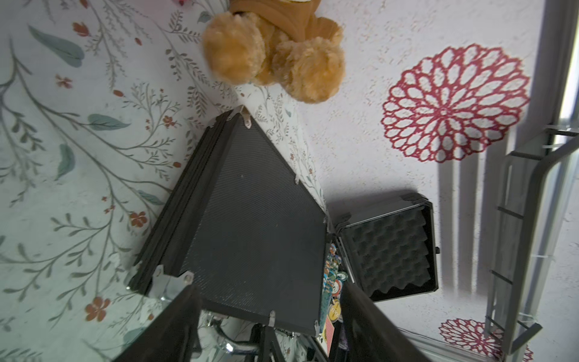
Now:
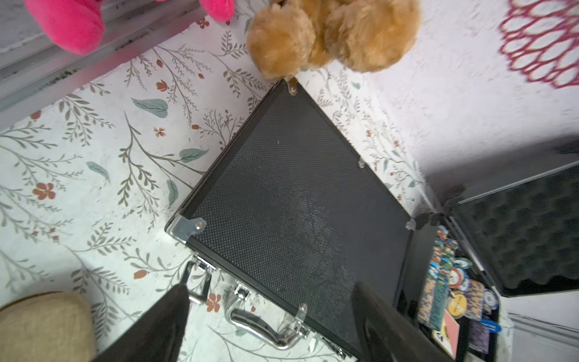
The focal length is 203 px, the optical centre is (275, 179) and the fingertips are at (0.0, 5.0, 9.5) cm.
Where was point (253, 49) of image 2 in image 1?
[208, 46]
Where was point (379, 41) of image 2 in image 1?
[315, 79]
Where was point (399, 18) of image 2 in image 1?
[331, 68]
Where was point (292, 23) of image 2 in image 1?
[250, 39]
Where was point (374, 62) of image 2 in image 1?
[309, 94]
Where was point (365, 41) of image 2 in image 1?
[305, 75]
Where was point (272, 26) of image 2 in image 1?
[232, 35]
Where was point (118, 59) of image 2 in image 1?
out of view
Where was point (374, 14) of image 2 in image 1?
[315, 56]
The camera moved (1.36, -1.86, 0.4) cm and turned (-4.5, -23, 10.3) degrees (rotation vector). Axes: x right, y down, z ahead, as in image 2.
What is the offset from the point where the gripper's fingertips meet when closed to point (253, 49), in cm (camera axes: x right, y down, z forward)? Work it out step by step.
In image 1: (208, 46)
Lens distortion: small
With the camera's turn undone = (208, 46) rotated by (4.5, 23, -10.3) degrees = (267, 40)
Shift in x = 267 - 253 = 14 px
Pixels from centre = 267 - 275 = -8 px
Depth = (focal length × move right - pixels from centre × move ahead) / shift = (203 × 1.36 - (-8) × 0.4) / 14 = (276.08 - (-3.2)) / 14 = 279.28 / 14 = 19.9 cm
Right of the camera ≈ -2.2 cm
Down from the camera ≈ -11.9 cm
Offset = (right, down, depth) - fingertips = (-2.2, -11.9, 19.9) - (0.0, 5.0, 9.5) = (-2.2, -16.9, 10.4) cm
Would closing now pinch that exact spot? no
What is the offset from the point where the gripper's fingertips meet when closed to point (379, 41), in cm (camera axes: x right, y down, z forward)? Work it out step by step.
In image 1: (315, 79)
Lens distortion: small
With the camera's turn undone = (315, 79) rotated by (4.5, 23, -10.3) degrees = (390, 24)
Shift in y = 24 - 41 = -17 px
Pixels from centre = 24 - 179 = -155 px
Depth = (focal length × move down - pixels from centre × move ahead) / shift = (203 × (-1.86) - (-155) × 0.4) / (-17) = (-377.58 - (-62)) / (-17) = -315.58 / (-17) = 18.6 cm
Right of the camera ≈ 9.6 cm
Down from the camera ≈ -11.9 cm
Offset = (right, down, depth) - fingertips = (9.6, -11.9, 18.6) - (0.0, 5.0, 9.5) = (9.6, -16.9, 9.1) cm
Would closing now pinch that exact spot? no
